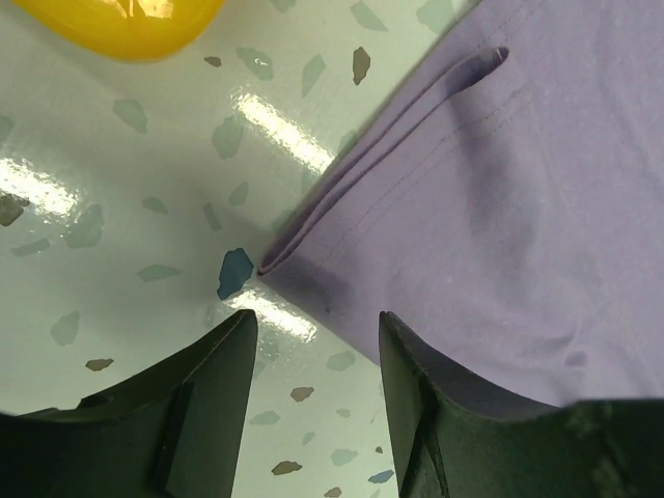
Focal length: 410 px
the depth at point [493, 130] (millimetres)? Roughly 178 mm.
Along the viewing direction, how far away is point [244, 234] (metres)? Point [244, 234] sits about 0.154 m away.
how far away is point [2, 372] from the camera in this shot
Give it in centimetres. The depth is 13.9 cm.
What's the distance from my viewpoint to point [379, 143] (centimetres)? Estimated at 16.0 cm.
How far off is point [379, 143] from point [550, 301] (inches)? They're about 5.7 in apart.
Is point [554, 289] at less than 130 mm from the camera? no
